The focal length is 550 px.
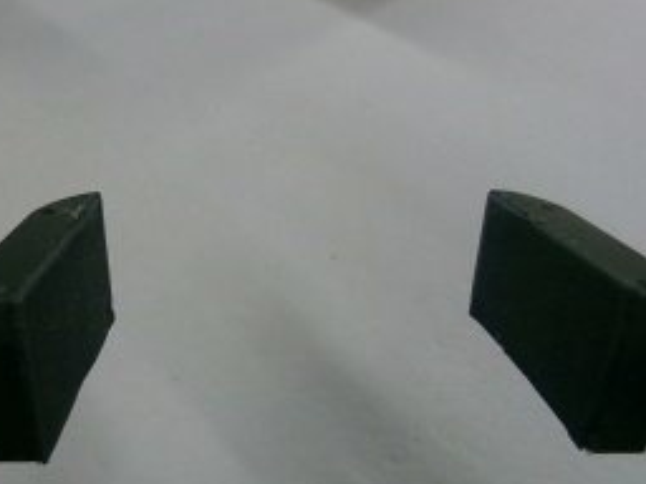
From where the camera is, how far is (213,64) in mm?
230

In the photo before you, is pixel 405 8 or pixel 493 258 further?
pixel 405 8

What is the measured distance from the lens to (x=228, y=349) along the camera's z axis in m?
0.156

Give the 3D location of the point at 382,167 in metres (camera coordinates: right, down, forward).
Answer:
(0.020, -0.026, 0.196)

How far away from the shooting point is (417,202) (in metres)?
0.187

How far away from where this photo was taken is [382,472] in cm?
13.8

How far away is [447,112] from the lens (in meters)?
0.212

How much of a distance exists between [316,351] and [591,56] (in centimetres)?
16.7

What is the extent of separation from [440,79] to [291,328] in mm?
123

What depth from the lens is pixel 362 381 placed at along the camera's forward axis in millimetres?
151

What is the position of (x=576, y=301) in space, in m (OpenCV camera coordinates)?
(0.036, 0.009, 0.084)

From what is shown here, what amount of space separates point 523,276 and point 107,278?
0.074 meters

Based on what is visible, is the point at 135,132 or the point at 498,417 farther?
the point at 135,132

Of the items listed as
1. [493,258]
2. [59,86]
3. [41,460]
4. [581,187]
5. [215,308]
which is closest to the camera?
[41,460]

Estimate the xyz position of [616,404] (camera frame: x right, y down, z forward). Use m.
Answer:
(0.040, 0.022, 0.081)

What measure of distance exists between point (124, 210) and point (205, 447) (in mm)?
87

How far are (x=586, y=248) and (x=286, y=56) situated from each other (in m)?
0.175

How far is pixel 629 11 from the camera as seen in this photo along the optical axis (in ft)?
0.811

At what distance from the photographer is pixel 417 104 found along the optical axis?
8.46 inches

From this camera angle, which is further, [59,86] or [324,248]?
[59,86]

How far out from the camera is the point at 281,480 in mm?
136

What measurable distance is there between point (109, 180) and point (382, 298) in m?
0.106

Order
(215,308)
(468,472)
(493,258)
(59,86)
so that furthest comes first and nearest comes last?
(59,86)
(215,308)
(468,472)
(493,258)
